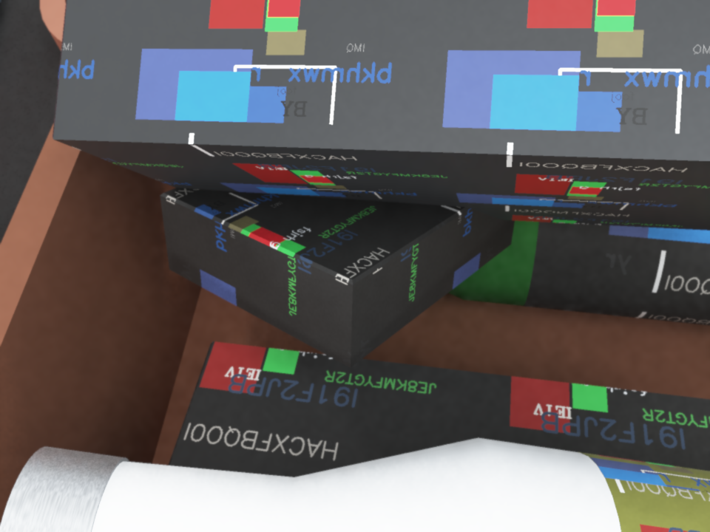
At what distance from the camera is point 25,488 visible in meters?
0.14

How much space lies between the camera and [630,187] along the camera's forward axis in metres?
0.16

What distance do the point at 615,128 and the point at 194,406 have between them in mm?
150

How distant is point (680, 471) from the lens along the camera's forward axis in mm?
157

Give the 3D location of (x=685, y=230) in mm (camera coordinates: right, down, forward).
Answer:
(112, -12, 247)

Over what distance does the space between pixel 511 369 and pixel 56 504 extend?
18.9 centimetres

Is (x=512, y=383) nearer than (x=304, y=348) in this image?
Yes

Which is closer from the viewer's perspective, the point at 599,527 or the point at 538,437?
the point at 599,527

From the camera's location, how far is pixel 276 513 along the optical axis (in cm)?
14.5

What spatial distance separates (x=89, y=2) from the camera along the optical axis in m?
0.16

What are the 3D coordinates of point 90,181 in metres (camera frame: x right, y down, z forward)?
(-0.077, -0.025, 0.214)

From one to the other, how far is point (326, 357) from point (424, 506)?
0.322 ft

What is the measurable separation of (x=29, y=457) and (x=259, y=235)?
0.283 ft

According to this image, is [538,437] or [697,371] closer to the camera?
[538,437]

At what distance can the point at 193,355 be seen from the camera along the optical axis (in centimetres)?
30.1

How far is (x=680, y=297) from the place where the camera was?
0.836ft

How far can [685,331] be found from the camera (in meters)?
0.29
